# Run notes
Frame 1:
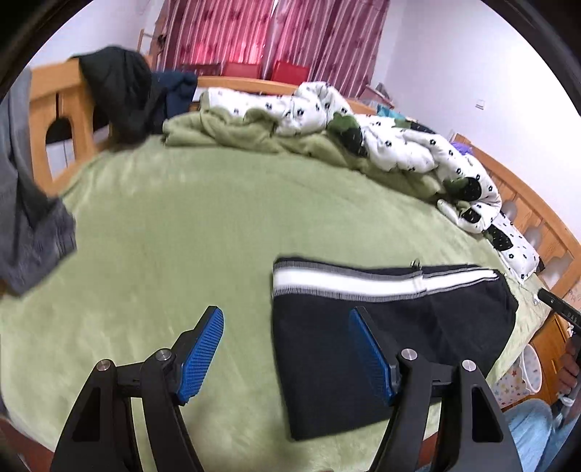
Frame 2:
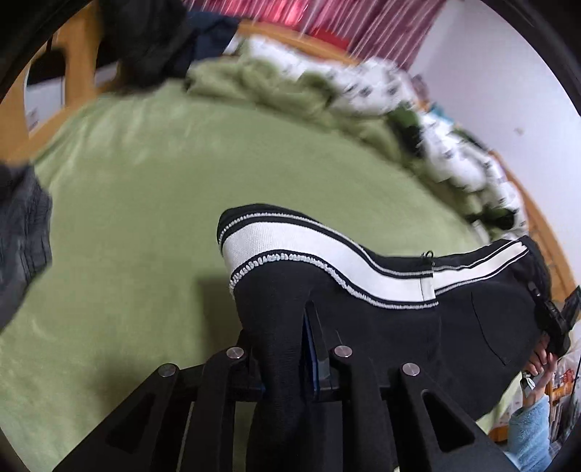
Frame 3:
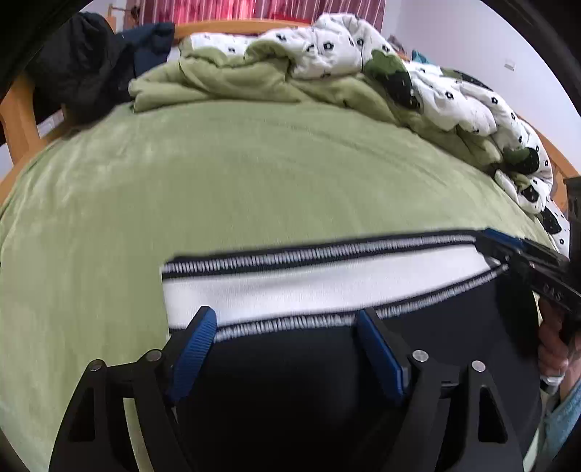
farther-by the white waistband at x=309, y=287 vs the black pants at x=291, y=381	0.8 inches
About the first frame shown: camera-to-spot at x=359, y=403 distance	8.3 inches
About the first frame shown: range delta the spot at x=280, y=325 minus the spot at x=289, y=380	1.7 inches
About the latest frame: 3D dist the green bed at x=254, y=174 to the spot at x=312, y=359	8.2 inches
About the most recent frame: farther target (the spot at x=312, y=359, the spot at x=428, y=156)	The spot at x=428, y=156
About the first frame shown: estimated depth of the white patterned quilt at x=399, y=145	26.9 inches
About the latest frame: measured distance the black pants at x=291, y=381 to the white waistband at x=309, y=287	1.9 inches
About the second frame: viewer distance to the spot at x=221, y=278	8.9 inches
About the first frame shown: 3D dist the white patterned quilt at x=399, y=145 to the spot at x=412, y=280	22.6 inches
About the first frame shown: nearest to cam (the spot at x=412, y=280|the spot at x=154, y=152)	The spot at x=412, y=280
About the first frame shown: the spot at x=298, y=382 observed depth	8.5 inches
